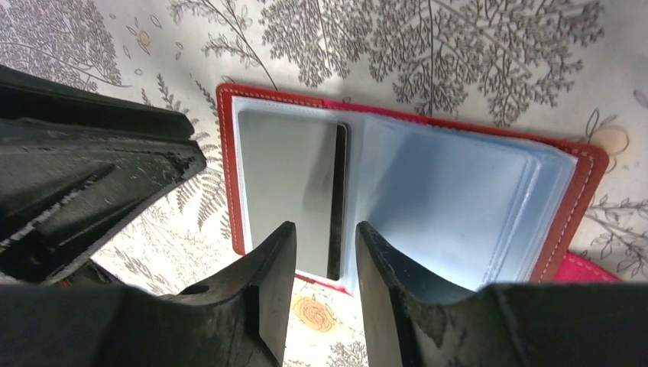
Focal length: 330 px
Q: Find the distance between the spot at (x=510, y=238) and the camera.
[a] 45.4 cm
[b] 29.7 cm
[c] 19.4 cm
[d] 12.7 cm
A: [d]
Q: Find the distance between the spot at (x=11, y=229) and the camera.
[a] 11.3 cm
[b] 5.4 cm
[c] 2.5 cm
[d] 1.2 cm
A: [a]
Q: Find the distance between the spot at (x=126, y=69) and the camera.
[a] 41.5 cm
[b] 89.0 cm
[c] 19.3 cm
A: [c]
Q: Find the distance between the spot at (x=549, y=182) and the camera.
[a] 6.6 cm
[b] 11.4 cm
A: [b]
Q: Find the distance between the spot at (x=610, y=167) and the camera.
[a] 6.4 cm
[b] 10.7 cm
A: [b]
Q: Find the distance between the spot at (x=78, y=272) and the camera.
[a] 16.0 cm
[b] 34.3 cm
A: [b]
